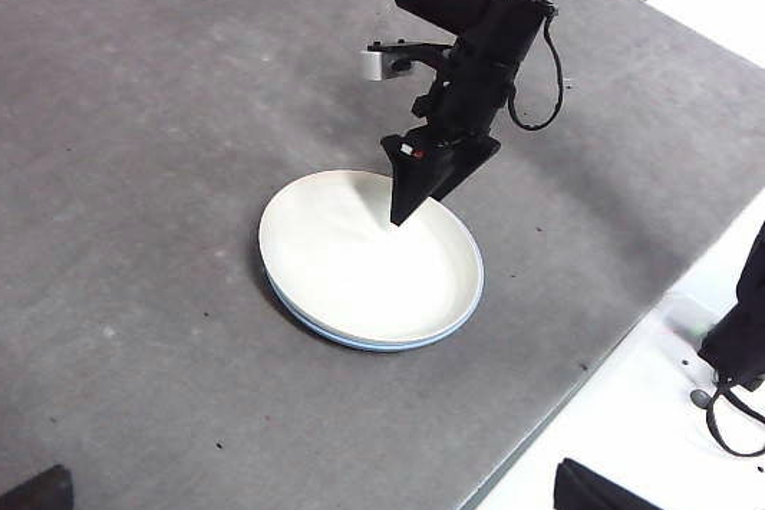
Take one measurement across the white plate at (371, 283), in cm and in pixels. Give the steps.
Real size ≈ 20.3 cm
Opposite edges: (265, 212), (471, 312)
Apparent size = √((471 - 265)² + (312 - 212)²) = 229 px
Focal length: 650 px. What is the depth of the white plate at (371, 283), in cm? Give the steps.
Distance from the camera = focal length · real size / apparent size = 650 · 20.3 / 229 = 57.6 cm
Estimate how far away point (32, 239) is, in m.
0.580
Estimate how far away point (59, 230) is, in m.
0.589
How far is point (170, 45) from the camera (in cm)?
76.7
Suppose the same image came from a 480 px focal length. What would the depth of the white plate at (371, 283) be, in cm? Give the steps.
Distance from the camera = focal length · real size / apparent size = 480 · 20.3 / 229 = 42.6 cm
